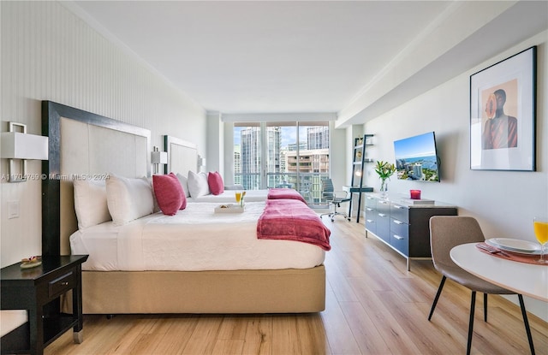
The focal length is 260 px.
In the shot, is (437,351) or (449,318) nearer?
(437,351)

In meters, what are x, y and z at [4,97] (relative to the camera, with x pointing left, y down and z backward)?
(1.77, -0.53, -1.73)

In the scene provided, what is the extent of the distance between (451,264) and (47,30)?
3.71 meters

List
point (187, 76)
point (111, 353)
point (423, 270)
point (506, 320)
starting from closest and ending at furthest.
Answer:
point (111, 353)
point (506, 320)
point (423, 270)
point (187, 76)

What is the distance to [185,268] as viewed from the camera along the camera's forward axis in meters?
2.12

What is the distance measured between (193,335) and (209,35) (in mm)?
2846

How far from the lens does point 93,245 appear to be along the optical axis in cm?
212

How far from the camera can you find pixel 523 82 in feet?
7.34

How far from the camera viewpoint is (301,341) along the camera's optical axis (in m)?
1.87

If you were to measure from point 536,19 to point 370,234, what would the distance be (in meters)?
3.71

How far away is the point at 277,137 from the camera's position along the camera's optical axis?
24.8ft

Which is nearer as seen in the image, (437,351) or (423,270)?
(437,351)

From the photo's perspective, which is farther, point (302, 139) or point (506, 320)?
point (302, 139)

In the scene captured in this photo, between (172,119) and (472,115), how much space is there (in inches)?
165

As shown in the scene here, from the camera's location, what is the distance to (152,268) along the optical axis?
213 centimetres

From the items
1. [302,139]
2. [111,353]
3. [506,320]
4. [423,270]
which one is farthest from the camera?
[302,139]

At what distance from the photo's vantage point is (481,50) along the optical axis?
7.98ft

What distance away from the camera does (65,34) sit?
2242 mm

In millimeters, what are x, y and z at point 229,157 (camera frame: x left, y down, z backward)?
(1267, -555, -7418)

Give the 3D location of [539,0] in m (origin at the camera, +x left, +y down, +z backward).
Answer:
(-1.72, -1.15, -1.70)

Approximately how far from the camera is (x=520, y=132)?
7.45 ft

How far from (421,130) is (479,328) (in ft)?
9.00

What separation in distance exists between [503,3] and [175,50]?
3120 mm
